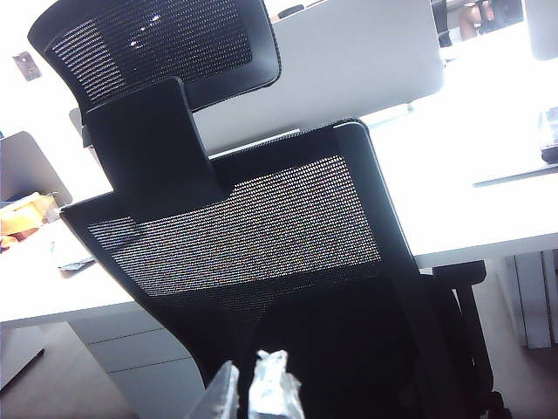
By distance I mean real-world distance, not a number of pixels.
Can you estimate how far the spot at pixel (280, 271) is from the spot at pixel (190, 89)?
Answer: 10.6 inches
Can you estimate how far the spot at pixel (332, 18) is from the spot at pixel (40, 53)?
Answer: 30.0 inches
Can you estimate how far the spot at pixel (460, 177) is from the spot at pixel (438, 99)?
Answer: 19.4 inches
